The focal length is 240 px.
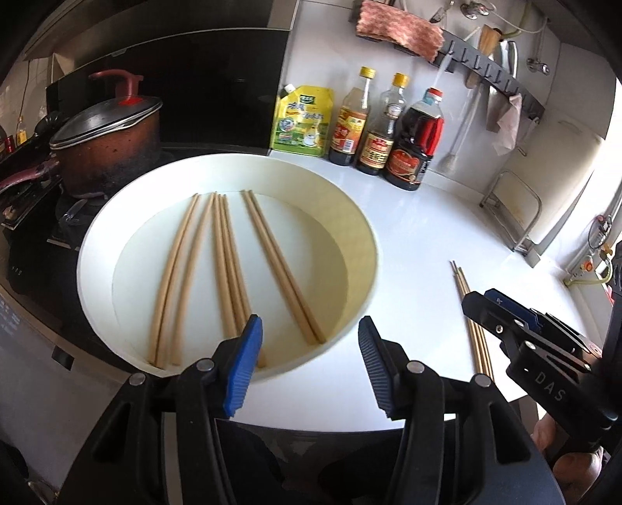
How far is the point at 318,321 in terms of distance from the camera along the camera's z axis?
0.692 ft

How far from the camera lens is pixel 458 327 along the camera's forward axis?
0.269 meters

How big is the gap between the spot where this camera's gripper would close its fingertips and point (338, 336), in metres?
0.024

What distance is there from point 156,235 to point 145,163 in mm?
121

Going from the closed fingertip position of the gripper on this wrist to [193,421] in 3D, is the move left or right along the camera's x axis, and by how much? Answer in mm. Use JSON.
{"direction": "left", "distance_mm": 32}

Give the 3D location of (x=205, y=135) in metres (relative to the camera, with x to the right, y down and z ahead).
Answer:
(-0.246, -0.291, 0.463)

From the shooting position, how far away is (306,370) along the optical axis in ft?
0.662

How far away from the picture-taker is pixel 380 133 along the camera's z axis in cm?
46.4

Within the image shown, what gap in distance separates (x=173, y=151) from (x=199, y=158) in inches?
11.07

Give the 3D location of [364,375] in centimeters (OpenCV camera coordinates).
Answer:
(5.2, 11.1, 20.8)

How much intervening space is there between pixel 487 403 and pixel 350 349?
7.10 inches

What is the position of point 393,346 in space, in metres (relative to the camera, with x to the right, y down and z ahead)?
(0.034, 0.035, 0.088)

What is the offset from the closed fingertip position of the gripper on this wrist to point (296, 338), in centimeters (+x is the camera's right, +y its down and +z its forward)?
(-1.2, 3.2, 6.3)

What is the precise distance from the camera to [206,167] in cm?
28.3

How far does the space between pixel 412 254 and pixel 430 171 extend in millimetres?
371

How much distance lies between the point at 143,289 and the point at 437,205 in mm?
591

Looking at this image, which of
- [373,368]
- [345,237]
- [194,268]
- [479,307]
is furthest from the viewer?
[345,237]

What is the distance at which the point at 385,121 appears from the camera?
442mm

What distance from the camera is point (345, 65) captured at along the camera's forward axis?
0.409 metres

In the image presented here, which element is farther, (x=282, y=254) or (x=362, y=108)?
(x=362, y=108)

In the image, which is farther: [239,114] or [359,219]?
[239,114]

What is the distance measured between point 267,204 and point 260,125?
263 mm

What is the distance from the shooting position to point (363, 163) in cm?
51.7

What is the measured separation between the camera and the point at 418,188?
54.1cm

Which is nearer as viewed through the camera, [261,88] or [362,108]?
[261,88]

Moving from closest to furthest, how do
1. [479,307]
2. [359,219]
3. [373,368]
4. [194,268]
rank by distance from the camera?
1. [373,368]
2. [479,307]
3. [194,268]
4. [359,219]

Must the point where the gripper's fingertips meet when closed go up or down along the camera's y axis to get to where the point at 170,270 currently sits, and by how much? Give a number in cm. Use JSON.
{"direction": "up", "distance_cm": 2.5}
